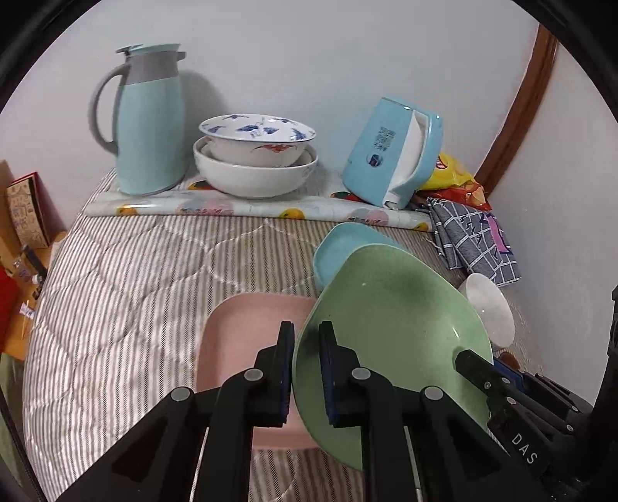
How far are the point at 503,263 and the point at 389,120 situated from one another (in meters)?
0.403

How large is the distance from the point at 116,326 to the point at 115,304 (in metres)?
0.027

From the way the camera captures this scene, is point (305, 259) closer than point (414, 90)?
Yes

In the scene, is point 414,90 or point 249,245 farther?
point 414,90

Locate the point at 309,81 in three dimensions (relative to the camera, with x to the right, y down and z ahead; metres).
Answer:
(0.009, -0.350, 0.344)

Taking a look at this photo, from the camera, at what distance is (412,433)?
2.48 inches

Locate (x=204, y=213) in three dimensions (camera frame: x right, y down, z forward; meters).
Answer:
(-0.139, -0.076, 0.304)

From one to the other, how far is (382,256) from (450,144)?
1.894 ft

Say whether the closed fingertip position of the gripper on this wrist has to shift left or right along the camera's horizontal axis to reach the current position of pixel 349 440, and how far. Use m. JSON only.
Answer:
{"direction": "right", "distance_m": 0.024}

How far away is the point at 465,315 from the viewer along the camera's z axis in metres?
0.156

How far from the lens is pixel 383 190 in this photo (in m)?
0.389

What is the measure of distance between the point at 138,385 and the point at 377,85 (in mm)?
605

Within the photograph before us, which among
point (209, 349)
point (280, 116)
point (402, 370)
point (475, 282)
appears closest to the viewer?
point (402, 370)

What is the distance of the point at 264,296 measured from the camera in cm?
22.5

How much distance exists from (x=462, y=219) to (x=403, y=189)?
155 millimetres

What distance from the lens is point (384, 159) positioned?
14.06 inches

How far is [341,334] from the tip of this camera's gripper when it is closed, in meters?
0.028

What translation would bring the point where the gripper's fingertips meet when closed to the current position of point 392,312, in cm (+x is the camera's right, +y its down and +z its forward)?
(6.3, -0.3, 3.0)

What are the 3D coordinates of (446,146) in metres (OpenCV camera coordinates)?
(0.381, -0.329, 0.496)

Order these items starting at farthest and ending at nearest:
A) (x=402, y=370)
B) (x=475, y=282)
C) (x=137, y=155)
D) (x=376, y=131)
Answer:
(x=376, y=131)
(x=475, y=282)
(x=137, y=155)
(x=402, y=370)

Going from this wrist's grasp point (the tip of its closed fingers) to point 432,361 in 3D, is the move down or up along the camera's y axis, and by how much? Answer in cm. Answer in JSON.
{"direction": "down", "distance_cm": 3.5}

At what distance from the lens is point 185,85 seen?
0.959ft

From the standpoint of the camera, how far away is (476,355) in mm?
129

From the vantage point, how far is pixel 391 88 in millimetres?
368

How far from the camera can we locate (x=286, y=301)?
0.233 metres

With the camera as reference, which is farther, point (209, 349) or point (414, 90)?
point (414, 90)

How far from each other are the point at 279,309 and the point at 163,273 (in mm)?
144
